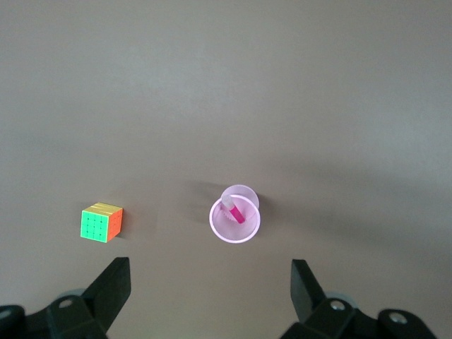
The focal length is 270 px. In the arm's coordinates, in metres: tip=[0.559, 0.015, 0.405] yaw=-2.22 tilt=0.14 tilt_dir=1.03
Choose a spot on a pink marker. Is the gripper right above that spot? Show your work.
Pink marker: pixel (227, 200)
Spot straight below the gripper: (251, 181)
Offset right in the image ≈ -0.036 m
Offset up in the image ≈ -0.020 m
Image right, in the arm's axes = (cos(yaw), sin(yaw)) = (cos(-2.22), sin(-2.22)) = (-0.605, -0.797)
Image up, in the arm's axes = (-sin(yaw), cos(yaw)) = (0.797, -0.605)
Move = offset right × image right + offset up × image up = -0.036 × (-0.605, -0.797) + (-0.020) × (0.797, -0.605) = (0.006, 0.041) m
Target = tip + move = (0.559, 0.015) + (0.006, 0.041) = (0.565, 0.056) m
Length of the move = √(0.006² + 0.041²) = 0.041 m
Lined up (within 0.02 m)? 0.041 ≥ 0.02, so no
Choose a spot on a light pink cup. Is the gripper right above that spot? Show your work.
Light pink cup: pixel (233, 232)
Spot straight below the gripper: (251, 181)
Offset right in the image ≈ -0.032 m
Offset up in the image ≈ -0.091 m
Image right, in the arm's axes = (cos(yaw), sin(yaw)) = (cos(-2.22), sin(-2.22)) = (-0.605, -0.797)
Image up, in the arm's axes = (-sin(yaw), cos(yaw)) = (0.797, -0.605)
Move = offset right × image right + offset up × image up = -0.032 × (-0.605, -0.797) + (-0.091) × (0.797, -0.605) = (-0.053, 0.081) m
Target = tip + move = (0.559, 0.015) + (-0.053, 0.081) = (0.506, 0.096) m
Length of the move = √((-0.053)² + 0.081²) = 0.097 m
Lined up (within 0.02 m)? 0.097 ≥ 0.02, so no
